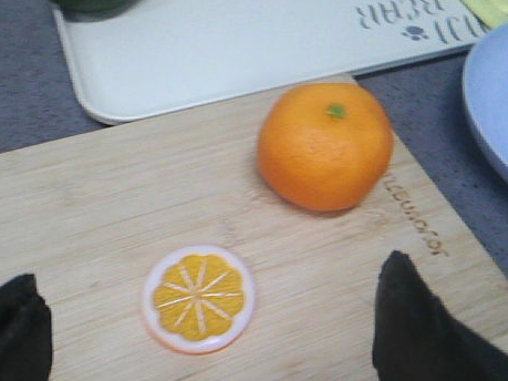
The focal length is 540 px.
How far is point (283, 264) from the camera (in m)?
0.29
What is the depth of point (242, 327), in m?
0.26
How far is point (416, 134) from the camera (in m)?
0.38
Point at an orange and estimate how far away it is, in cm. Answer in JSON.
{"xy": [325, 144], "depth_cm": 27.9}
